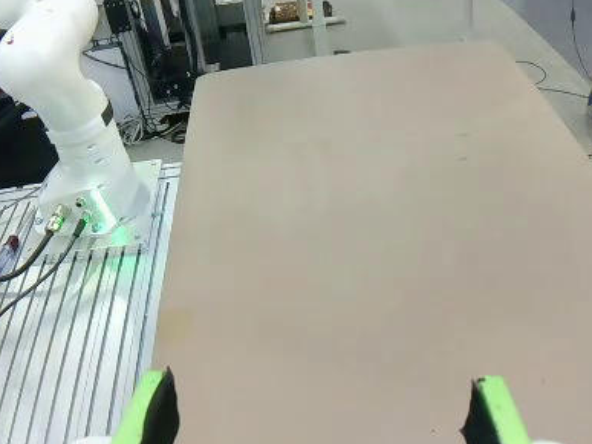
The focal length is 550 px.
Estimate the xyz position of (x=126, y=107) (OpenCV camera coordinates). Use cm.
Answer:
(-77.6, -52.1, 238.6)

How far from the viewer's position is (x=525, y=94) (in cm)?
84.6

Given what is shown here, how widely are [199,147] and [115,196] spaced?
183mm

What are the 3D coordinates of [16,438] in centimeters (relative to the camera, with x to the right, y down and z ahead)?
(-38.1, 29.8, 64.1)

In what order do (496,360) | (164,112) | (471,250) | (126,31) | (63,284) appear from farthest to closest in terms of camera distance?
(164,112)
(126,31)
(63,284)
(471,250)
(496,360)

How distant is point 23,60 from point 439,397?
25.91 inches

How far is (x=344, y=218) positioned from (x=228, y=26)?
239.6 cm

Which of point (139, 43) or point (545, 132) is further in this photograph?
point (139, 43)

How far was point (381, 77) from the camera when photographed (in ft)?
3.055

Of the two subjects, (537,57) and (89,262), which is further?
(537,57)

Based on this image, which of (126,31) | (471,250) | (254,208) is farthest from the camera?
(126,31)

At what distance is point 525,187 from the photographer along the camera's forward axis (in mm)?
681

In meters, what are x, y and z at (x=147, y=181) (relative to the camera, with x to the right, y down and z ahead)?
(-0.279, -0.076, 1.002)

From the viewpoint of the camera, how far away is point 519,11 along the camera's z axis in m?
3.201

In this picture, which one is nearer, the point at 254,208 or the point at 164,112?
the point at 254,208

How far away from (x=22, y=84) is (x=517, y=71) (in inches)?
32.11

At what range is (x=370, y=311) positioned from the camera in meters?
0.572

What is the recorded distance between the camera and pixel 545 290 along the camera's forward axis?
55.7 cm

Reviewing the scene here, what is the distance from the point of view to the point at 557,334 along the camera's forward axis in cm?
51.4

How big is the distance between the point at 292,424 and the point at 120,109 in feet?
7.129

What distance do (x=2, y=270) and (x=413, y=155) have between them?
2.347 ft

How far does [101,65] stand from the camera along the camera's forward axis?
7.210 ft

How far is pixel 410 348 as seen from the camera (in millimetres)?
532
